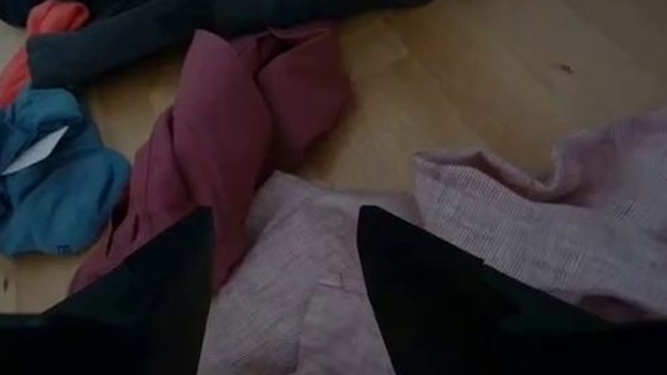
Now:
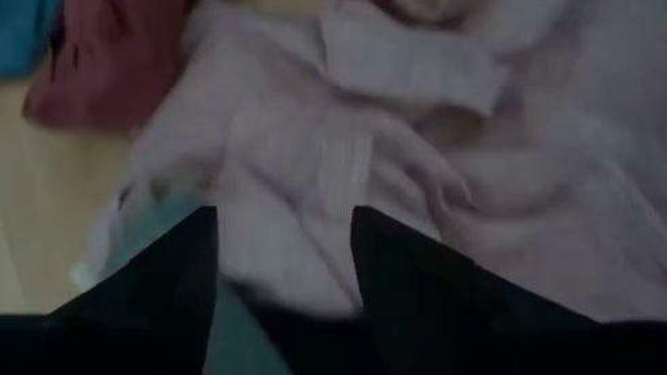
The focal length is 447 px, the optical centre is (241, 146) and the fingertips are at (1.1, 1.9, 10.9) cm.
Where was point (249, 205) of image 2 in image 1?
out of view
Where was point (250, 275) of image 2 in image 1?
out of view
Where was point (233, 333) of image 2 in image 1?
out of view
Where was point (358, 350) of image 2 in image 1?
out of view
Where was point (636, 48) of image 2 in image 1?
out of view
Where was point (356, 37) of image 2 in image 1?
[462, 206]
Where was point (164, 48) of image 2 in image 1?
[231, 225]
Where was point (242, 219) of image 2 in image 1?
out of view
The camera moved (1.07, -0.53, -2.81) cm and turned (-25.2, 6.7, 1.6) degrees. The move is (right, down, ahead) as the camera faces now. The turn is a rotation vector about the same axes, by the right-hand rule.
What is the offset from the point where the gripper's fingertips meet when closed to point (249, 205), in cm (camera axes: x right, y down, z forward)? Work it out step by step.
In image 1: out of view, so can't triangulate
Depth by eye ≈ 20.5 cm
Right of the camera = (x − centre x) × depth ÷ focal length = (249 − 241) × 20.5 ÷ 447 = 0.4 cm
Down from the camera = (y − centre y) × depth ÷ focal length = (205 − 146) × 20.5 ÷ 447 = 2.7 cm
Offset = (right, down, depth) − fingertips = (0.4, 2.7, 20.5) − (1.1, 1.9, 10.9) = (-0.7, 0.8, 9.6) cm
Would the fingertips close on that exact spot? no
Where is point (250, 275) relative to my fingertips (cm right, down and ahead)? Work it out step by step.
In image 1: out of view, so can't triangulate
Depth by eye ≈ 19.3 cm
Right of the camera = (x − centre x) × depth ÷ focal length = (250 − 241) × 19.3 ÷ 447 = 0.4 cm
Down from the camera = (y − centre y) × depth ÷ focal length = (275 − 146) × 19.3 ÷ 447 = 5.6 cm
Offset = (right, down, depth) − fingertips = (0.4, 5.6, 19.3) − (1.1, 1.9, 10.9) = (-0.7, 3.7, 8.4) cm
Would the fingertips close on that exact spot? no
